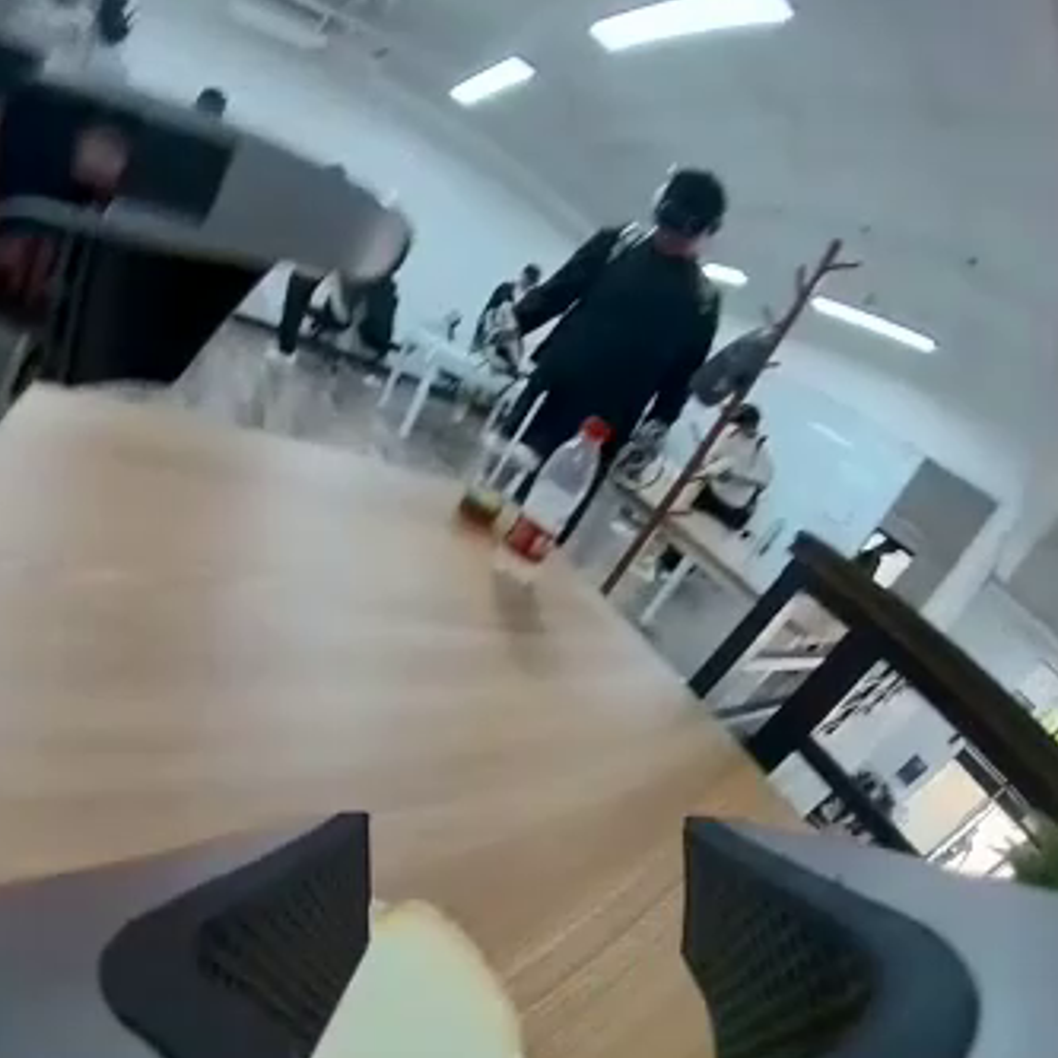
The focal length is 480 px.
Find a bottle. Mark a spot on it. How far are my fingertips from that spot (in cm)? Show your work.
Where the fingertips would meet: pixel (481, 816), depth ≈ 10.7 cm
Bottle: pixel (570, 471), depth ≈ 58.8 cm
Ahead = object depth − fingertip depth = 58.8 − 10.7 = 48.1 cm
Right of the fingertips ≈ 8.0 cm
Down from the fingertips ≈ -20.2 cm
Total distance = √(ahead² + right² + down²) = √(48.1² + 8.0² + (-20.2)²) = 52.8 cm
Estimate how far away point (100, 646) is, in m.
0.267
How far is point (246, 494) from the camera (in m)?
0.499
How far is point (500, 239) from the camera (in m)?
4.933
